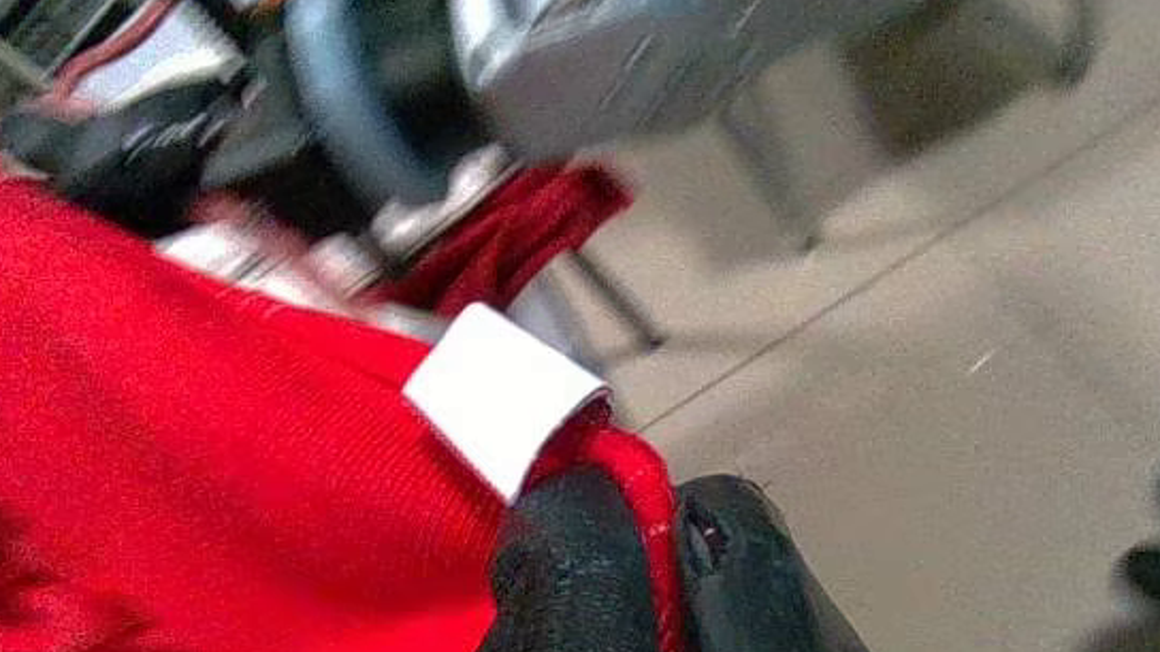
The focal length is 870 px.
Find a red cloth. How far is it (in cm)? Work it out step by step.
Pixel: (549, 212)
Opposite edges: (475, 209), (531, 276)
Size in pixels = √((531 − 475)² + (276 − 209)²) = 87 px
True size ≈ 3.6 cm
Depth = focal length × true size / size in pixels = 870 × 3.6 / 87 = 36.0 cm
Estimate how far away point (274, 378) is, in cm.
11.7
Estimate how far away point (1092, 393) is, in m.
0.851
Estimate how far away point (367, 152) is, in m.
0.196
